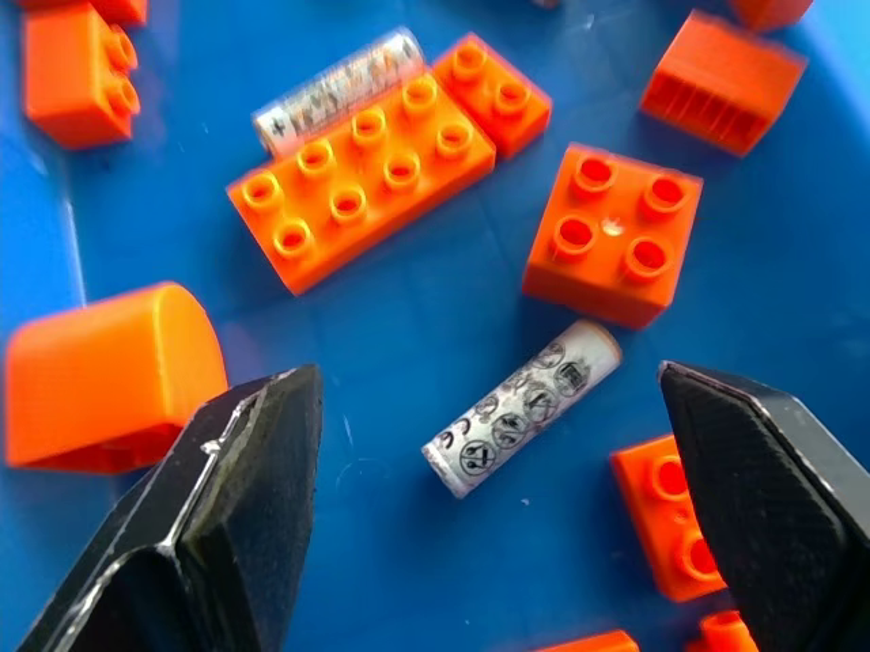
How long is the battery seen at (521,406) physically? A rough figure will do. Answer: 5 cm
